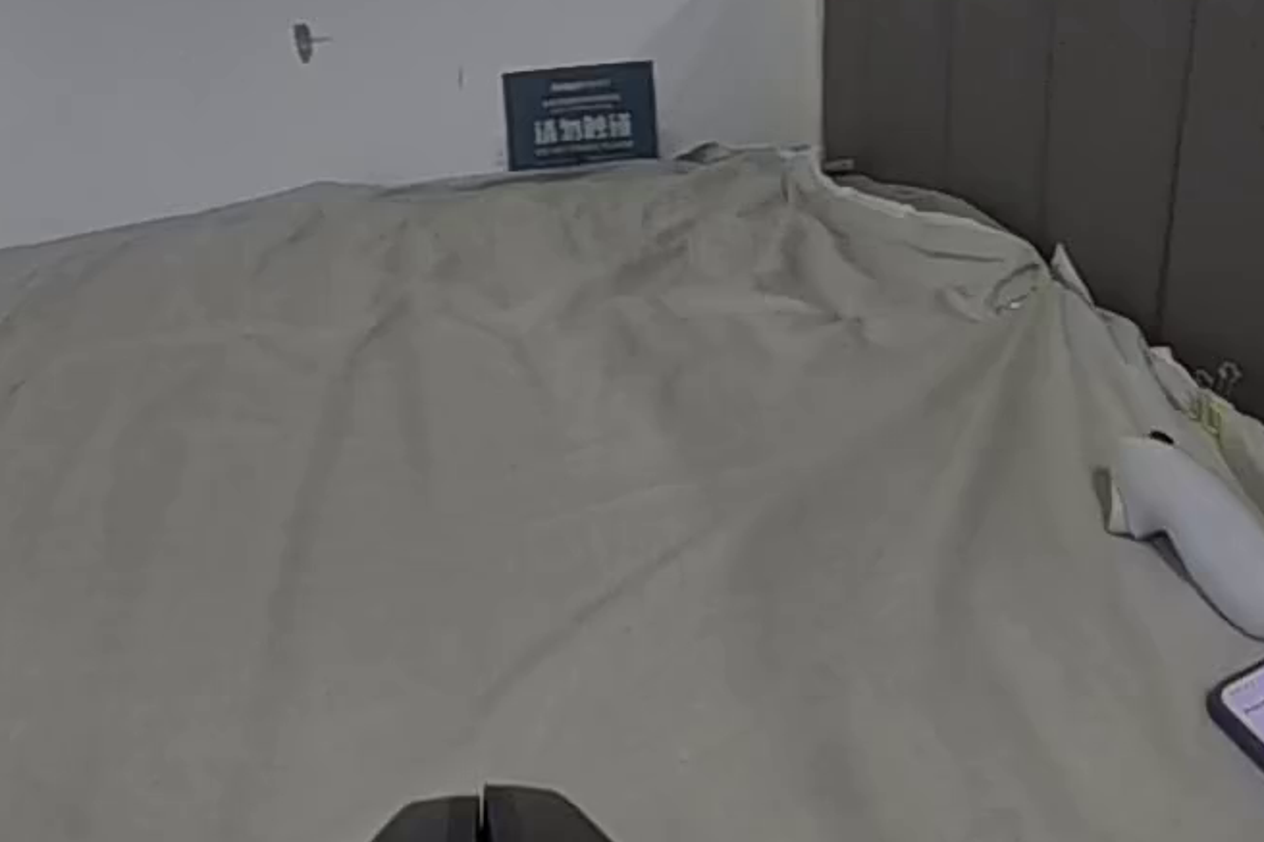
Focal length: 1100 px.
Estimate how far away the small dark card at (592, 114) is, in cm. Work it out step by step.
Physical size ≈ 17.2 cm
Opposite edges: (507, 120), (653, 111)
Size in the image = √((653 - 507)² + (120 - 111)²) = 146 px
Distance = focal length × physical size / size in the image = 1100 × 17.2 / 146 = 129.6 cm
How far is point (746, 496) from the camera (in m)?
0.542
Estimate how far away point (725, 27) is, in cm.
123.7
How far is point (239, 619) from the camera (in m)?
0.491
